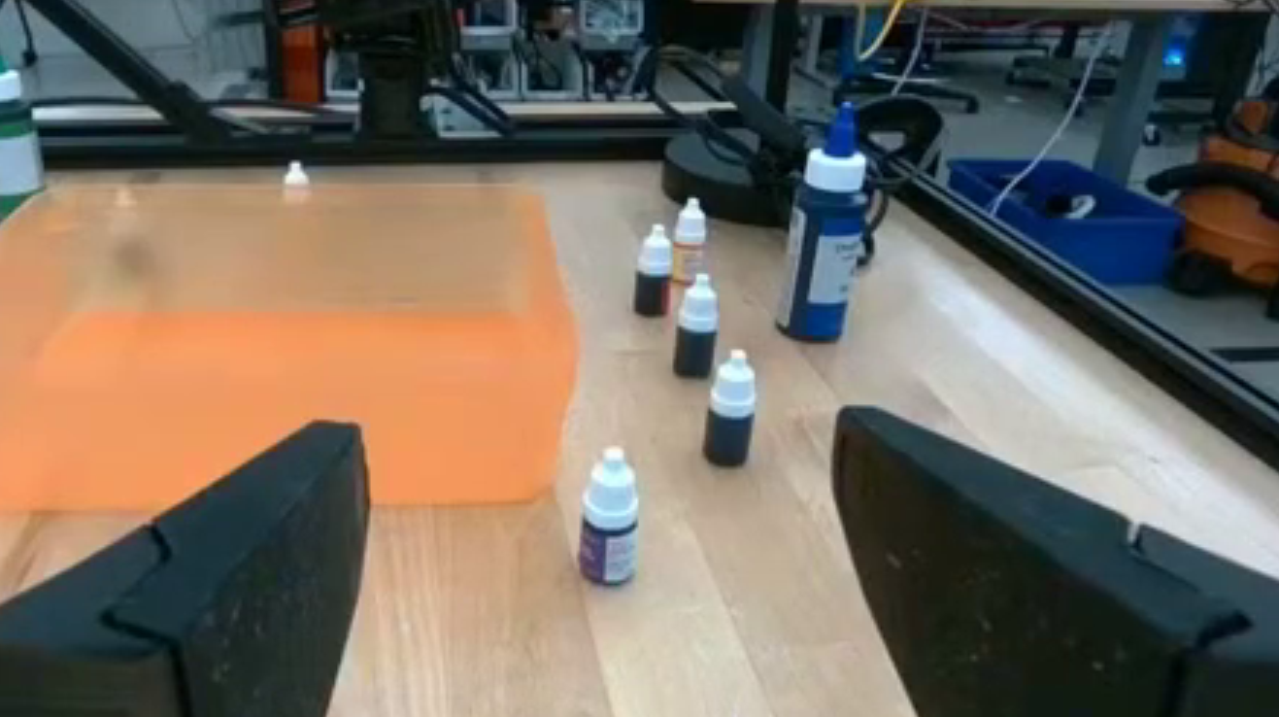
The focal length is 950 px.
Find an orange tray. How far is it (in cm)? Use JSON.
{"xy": [170, 319], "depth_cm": 47.8}
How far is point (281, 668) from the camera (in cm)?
7.6
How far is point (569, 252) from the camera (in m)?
0.586
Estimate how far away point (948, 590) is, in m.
0.084
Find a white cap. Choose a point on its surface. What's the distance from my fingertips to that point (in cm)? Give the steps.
Where the fingertips would meet: at (606, 445), depth ≈ 10.9 cm
White cap: at (610, 499), depth ≈ 30.9 cm
Ahead = object depth - fingertip depth = 30.9 - 10.9 = 20.0 cm
Right of the fingertips ≈ 2.1 cm
Down from the fingertips ≈ 5.2 cm
Distance = √(ahead² + right² + down²) = √(20.0² + 2.1² + 5.2²) = 20.8 cm
